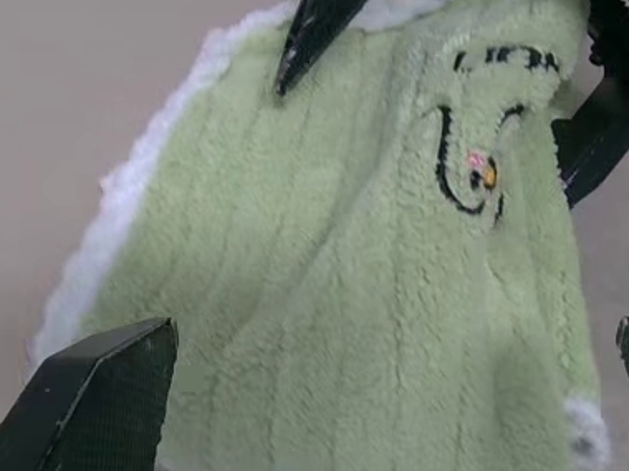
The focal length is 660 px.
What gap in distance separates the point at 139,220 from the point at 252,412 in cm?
5.5

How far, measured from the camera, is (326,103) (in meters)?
0.163

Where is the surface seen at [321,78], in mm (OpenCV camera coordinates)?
(2, -39, 167)

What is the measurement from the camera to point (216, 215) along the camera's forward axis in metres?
0.148

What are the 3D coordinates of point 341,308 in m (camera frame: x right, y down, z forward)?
(0.005, 0.014, 0.123)

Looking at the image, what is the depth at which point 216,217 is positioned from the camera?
0.148m

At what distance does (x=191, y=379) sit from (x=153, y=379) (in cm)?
3.2

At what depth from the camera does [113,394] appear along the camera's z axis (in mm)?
77

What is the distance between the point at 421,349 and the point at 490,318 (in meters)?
0.015

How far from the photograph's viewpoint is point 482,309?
0.121 metres

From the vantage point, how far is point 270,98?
16.6 centimetres

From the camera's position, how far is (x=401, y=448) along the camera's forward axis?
4.39 inches

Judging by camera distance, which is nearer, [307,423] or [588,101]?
[307,423]

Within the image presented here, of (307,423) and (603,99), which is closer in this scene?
(307,423)

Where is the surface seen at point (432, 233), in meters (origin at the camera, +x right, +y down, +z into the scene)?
(0.023, 0.000, 0.128)

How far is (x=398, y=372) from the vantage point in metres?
0.115

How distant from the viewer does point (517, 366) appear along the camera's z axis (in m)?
0.117

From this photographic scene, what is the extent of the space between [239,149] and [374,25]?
0.161 ft
